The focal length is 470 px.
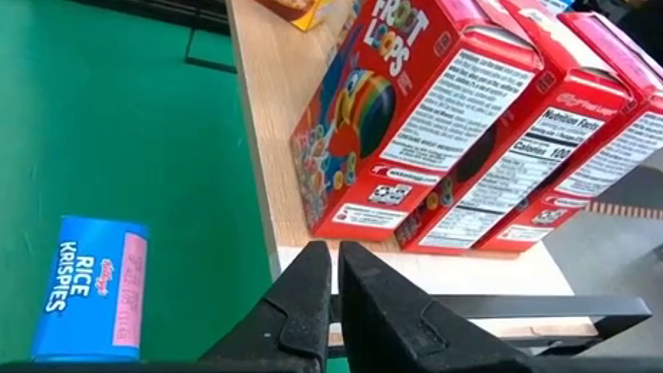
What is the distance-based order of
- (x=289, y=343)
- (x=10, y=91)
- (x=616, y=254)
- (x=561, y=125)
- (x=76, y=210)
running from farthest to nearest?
1. (x=616, y=254)
2. (x=10, y=91)
3. (x=76, y=210)
4. (x=561, y=125)
5. (x=289, y=343)

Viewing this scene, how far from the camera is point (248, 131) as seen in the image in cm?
27.9

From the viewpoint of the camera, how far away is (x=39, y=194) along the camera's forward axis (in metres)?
0.34

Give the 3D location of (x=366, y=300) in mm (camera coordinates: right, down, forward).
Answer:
(6, 19, 78)

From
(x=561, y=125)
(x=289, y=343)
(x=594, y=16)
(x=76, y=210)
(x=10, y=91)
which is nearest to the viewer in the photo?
(x=289, y=343)

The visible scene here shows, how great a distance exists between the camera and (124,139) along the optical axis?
412mm

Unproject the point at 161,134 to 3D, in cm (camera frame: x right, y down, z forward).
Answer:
(-16.3, -5.0, 43.7)

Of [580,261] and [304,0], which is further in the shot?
[580,261]

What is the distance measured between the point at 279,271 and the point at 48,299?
0.10m

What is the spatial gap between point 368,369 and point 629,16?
3266 mm

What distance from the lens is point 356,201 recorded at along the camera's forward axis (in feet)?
0.70

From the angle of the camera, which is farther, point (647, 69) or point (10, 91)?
point (10, 91)

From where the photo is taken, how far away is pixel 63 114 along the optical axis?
1.313 ft

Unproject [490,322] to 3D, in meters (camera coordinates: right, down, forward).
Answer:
(0.080, 0.069, 0.242)

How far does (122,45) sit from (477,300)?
461mm

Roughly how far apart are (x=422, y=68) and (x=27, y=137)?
34.4cm

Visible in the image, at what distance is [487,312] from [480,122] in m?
0.08

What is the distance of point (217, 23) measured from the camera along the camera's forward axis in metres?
0.59

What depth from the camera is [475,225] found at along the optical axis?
24.7 cm

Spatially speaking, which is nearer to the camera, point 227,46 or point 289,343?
point 289,343

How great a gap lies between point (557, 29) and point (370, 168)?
0.10 meters

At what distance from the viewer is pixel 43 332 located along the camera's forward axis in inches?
6.80

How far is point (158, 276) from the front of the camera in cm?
34.1
